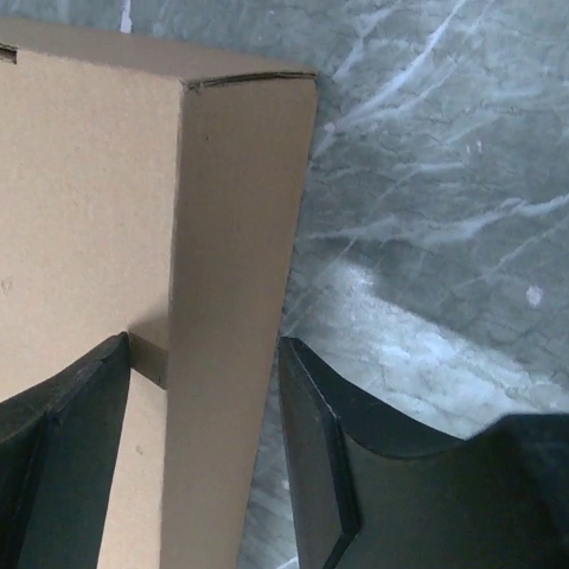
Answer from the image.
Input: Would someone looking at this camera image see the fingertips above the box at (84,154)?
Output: no
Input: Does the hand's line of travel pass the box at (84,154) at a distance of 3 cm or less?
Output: no
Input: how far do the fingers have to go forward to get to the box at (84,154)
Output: 2.7 cm
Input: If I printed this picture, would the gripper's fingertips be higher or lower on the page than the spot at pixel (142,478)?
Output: higher
